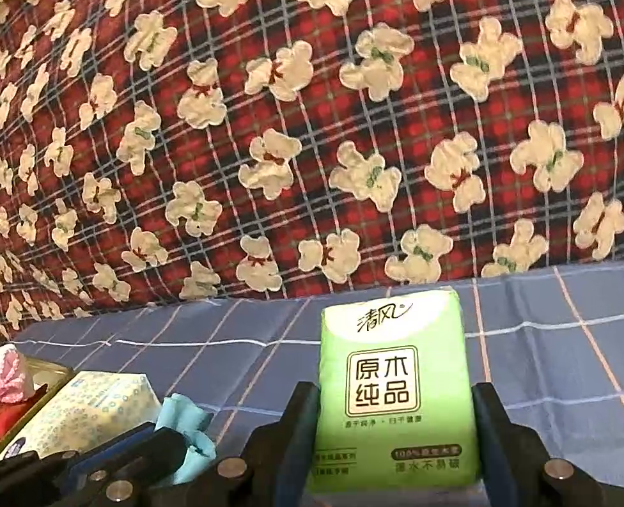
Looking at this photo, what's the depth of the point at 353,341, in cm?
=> It's roughly 12.2 cm from the lens.
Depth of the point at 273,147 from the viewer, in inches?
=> 15.5 in or so.
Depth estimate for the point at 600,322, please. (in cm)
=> About 25.1 cm.
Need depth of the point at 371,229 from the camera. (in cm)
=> Approximately 41.0 cm.
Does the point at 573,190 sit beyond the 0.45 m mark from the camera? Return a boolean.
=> false
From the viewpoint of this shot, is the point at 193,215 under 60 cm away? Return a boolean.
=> true
